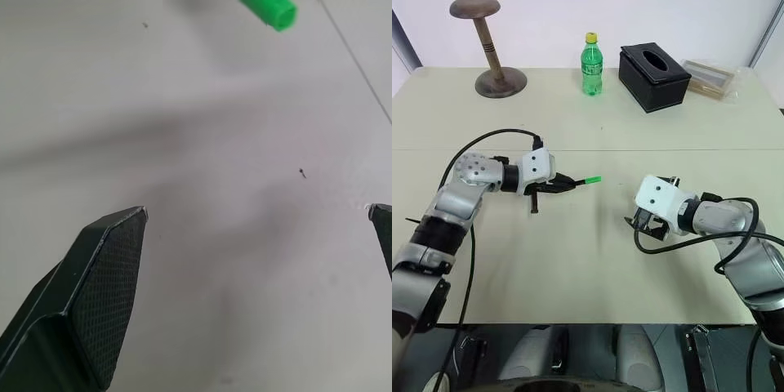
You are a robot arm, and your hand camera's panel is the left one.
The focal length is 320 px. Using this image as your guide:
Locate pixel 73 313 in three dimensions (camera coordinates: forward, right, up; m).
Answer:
(0.059, -0.022, -0.021)

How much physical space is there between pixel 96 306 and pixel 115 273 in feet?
0.036

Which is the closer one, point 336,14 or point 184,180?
point 184,180

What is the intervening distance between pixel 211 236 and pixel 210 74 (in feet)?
0.321

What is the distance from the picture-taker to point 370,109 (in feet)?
0.769

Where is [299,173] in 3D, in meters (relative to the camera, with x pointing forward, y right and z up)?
(0.186, 0.060, 0.013)

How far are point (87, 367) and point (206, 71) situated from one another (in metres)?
0.168

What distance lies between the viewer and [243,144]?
18.2 centimetres

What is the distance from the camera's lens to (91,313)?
65mm

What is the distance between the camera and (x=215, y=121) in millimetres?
182

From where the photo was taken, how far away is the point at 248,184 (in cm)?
17.4

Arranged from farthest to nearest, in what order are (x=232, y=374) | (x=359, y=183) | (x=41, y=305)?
1. (x=359, y=183)
2. (x=232, y=374)
3. (x=41, y=305)

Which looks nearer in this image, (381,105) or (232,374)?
(232,374)

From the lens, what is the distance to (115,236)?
77mm

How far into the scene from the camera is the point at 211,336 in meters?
0.133

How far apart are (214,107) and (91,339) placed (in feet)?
0.484

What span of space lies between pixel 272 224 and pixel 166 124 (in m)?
0.077

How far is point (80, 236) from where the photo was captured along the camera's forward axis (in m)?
0.073

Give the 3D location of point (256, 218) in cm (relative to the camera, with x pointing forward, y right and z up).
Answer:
(16.7, 3.1, -1.2)

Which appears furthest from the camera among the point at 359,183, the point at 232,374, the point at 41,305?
the point at 359,183

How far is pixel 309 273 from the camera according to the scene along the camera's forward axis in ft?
0.520

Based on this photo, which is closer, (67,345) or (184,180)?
(67,345)
